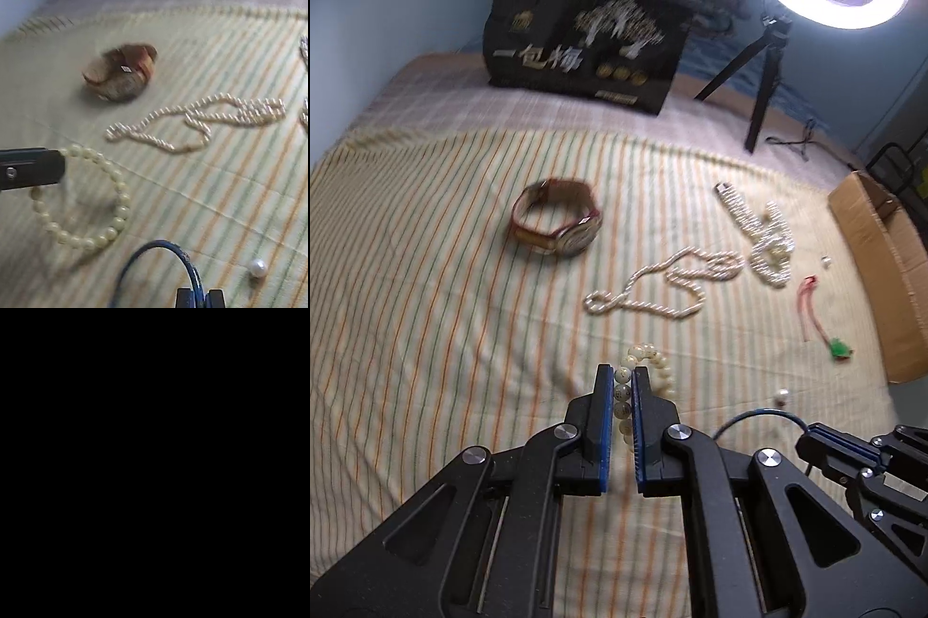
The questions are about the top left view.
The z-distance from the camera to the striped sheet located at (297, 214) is 16 cm.
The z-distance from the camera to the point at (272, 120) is 20 cm.
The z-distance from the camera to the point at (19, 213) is 23 cm.
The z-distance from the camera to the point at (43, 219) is 21 cm.
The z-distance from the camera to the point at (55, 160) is 18 cm.
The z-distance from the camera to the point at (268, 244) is 15 cm.
